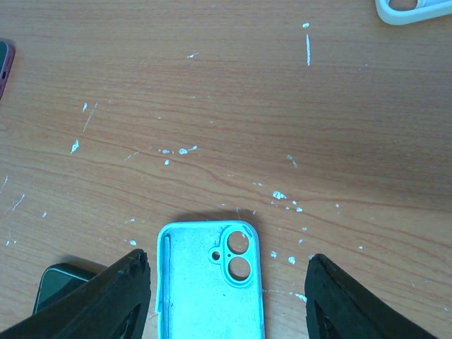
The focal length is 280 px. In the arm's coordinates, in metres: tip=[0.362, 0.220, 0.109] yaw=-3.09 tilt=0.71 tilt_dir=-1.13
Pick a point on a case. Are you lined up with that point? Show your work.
Case: pixel (203, 303)
Spot straight below the gripper: (276, 237)
Gap right in the picture: about -0.052 m
Gap up in the picture: about -0.046 m
Picture right, in the arm's axes = (cos(yaw), sin(yaw)) = (cos(-3.09), sin(-3.09)) = (-0.999, -0.052)
Picture up, in the arm's axes = (-sin(yaw), cos(yaw)) = (0.052, -0.999)
Move = gap right * picture right + gap up * picture up = -0.052 * (-0.999, -0.052) + (-0.046) * (0.052, -0.999) = (0.050, 0.049) m
Target = tip + move = (0.362, 0.220) + (0.050, 0.049) = (0.412, 0.269) m
Length of the move = sqrt(0.050^2 + 0.049^2) = 0.070 m
Lined up (within 0.02 m)? 0.070 >= 0.02, so no
